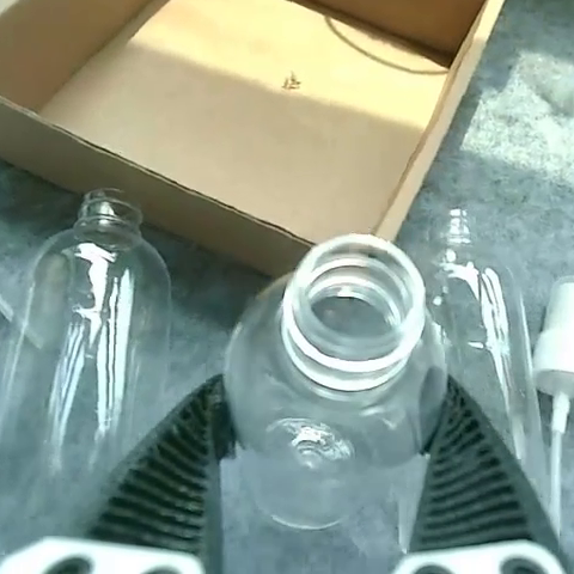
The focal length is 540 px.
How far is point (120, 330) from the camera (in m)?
0.18
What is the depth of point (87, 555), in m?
0.07
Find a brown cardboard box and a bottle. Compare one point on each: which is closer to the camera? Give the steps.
Brown cardboard box: pixel (267, 128), depth ~ 21.8 cm
Bottle: pixel (86, 365), depth ~ 17.1 cm
Comparison: 17.1 < 21.8
Closer: bottle
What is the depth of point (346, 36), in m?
0.25
